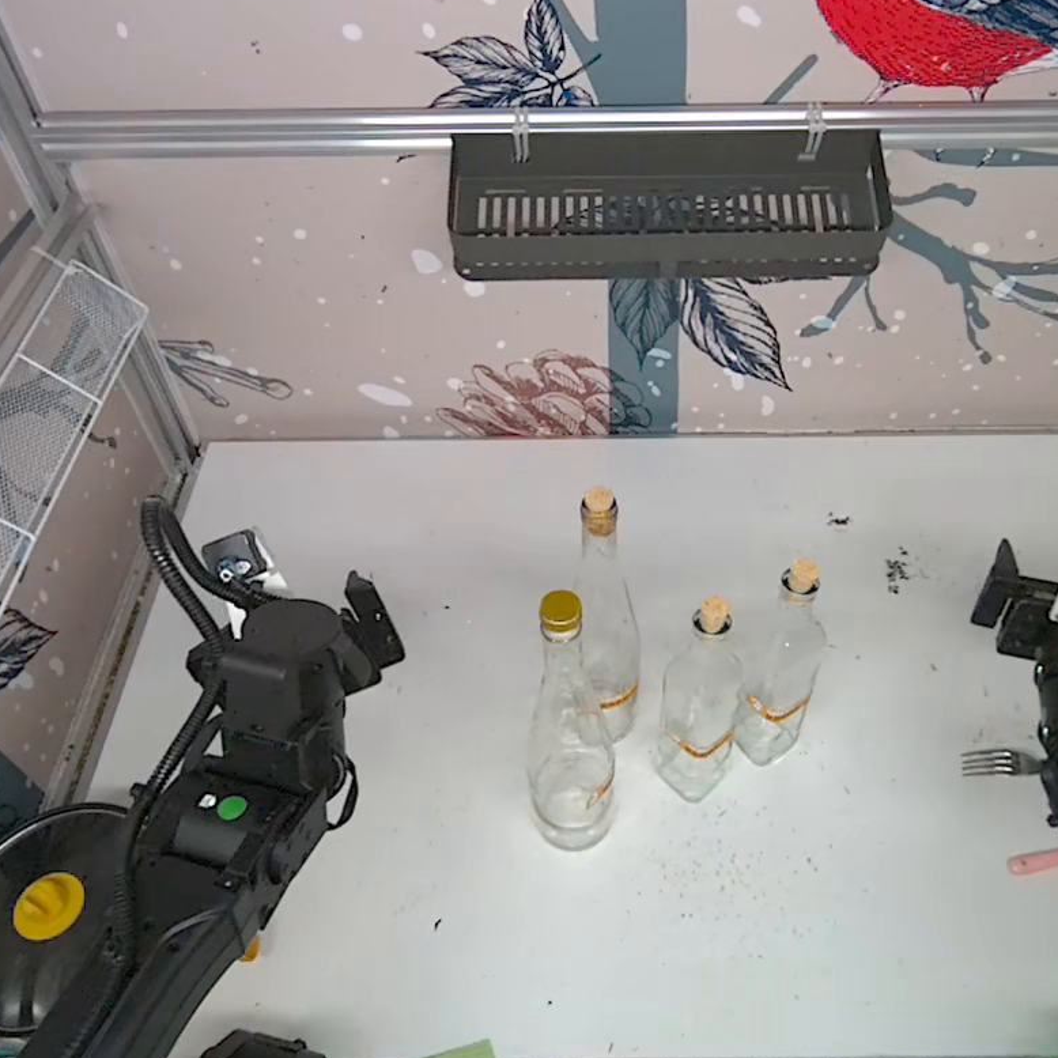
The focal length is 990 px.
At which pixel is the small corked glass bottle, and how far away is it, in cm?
(695, 745), 85.0 cm
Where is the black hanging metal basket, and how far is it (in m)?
(522, 206), 0.952 m
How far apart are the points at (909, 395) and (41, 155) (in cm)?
97.2
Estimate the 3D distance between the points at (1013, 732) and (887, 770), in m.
0.139
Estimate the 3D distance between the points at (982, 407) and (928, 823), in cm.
55.4
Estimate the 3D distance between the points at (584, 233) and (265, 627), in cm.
63.8
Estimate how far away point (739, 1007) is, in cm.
82.2
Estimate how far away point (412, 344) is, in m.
1.180
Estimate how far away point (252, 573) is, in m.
0.648
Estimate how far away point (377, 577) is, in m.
1.105
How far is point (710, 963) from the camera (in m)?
0.840
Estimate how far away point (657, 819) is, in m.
0.923
